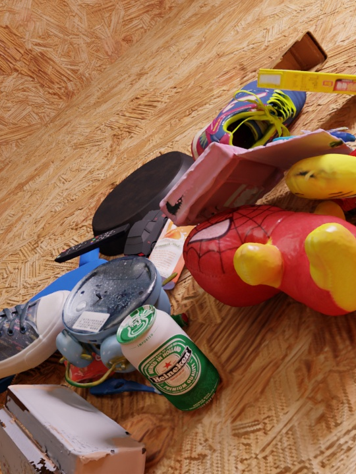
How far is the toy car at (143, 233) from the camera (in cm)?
82.2
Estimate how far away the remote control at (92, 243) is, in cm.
89.9
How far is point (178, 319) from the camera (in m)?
0.67
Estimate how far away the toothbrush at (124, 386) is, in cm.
63.7
